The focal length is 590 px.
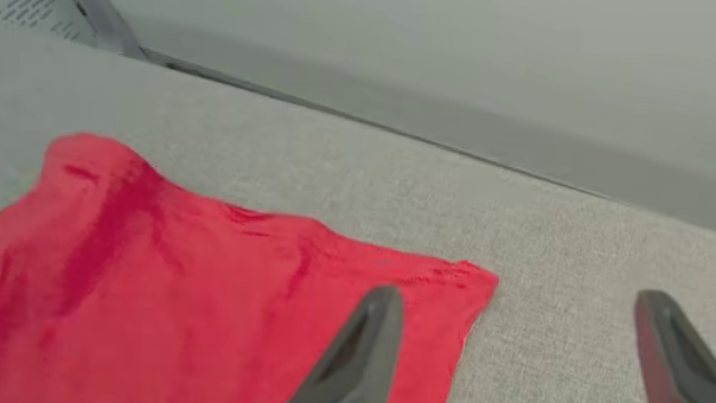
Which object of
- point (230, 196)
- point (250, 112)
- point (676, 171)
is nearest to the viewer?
point (230, 196)

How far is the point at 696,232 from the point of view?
1.088 ft

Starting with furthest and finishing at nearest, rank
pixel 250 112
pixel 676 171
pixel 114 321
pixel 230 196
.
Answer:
1. pixel 676 171
2. pixel 250 112
3. pixel 230 196
4. pixel 114 321

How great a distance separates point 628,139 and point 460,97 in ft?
0.609

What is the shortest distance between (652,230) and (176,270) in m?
0.287

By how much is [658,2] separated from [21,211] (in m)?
0.447

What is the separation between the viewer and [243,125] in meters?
0.434

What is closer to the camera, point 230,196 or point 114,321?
point 114,321

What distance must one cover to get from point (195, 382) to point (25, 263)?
0.397ft

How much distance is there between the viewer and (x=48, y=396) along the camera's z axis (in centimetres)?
33.3

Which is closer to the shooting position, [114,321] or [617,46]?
[114,321]

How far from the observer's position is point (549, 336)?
0.300 meters

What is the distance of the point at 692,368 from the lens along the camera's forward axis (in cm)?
7.5

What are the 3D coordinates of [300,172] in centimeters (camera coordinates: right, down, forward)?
(-3.5, -1.8, 39.8)

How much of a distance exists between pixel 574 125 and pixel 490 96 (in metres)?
0.094

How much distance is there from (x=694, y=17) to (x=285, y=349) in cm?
37.5

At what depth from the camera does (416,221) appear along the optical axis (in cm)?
36.0

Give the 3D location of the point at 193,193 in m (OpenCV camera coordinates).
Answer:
(-0.098, -0.003, 0.394)

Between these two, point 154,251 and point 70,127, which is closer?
point 154,251

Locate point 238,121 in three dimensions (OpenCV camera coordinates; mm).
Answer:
(-79, -54, 438)

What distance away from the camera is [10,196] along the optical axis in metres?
0.417

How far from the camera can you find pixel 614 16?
0.444m

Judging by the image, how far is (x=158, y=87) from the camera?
0.470m
